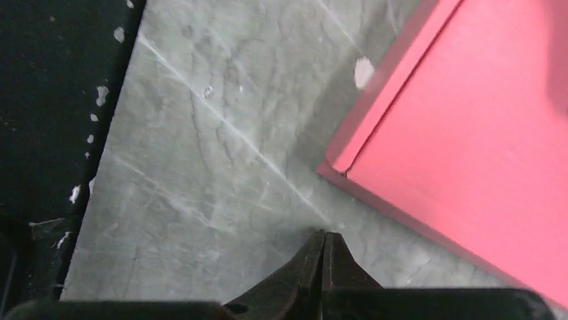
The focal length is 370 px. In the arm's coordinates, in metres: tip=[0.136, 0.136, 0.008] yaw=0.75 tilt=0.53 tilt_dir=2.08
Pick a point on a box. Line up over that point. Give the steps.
Box: at (481, 146)
Spot straight below the gripper: (324, 238)
Gap right in the image ≈ 0.049 m
Gap up in the image ≈ 0.043 m
Image right, in the arm's axes = (cos(yaw), sin(yaw)) = (cos(0.75), sin(0.75)) = (0.732, 0.682)
Image up, in the arm's axes = (-sin(yaw), cos(yaw)) = (-0.682, 0.732)
Move = gap right × image right + gap up × image up = 0.049 × (0.732, 0.682) + 0.043 × (-0.682, 0.732) = (0.007, 0.065) m
Goal = tip + move = (0.136, 0.136) + (0.007, 0.065) = (0.143, 0.201) m
Distance to move = √(0.007² + 0.065²) = 0.065 m
Lined up already (within 0.02 m)? 0.065 ≥ 0.02, so no
